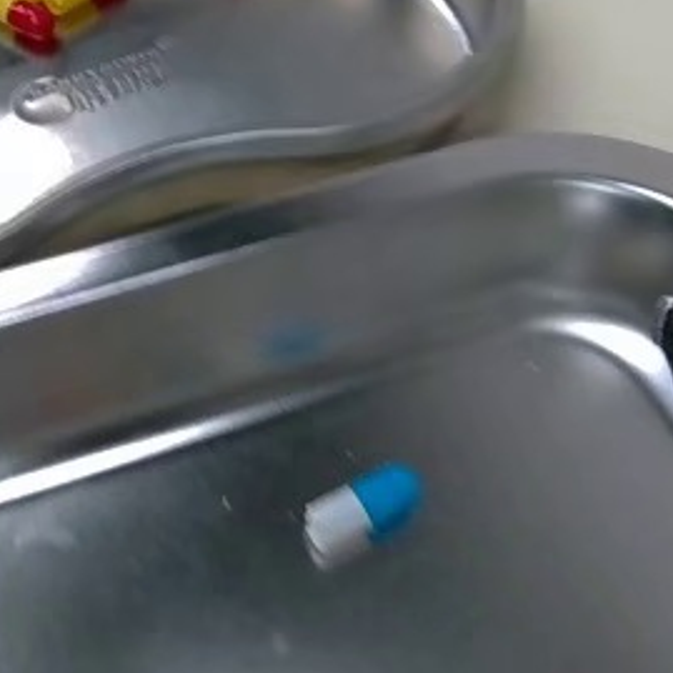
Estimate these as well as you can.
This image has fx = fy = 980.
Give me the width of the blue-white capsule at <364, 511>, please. around 0.010 metres
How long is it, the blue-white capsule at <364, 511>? around 0.021 metres
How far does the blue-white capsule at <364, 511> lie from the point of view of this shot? around 0.159 metres
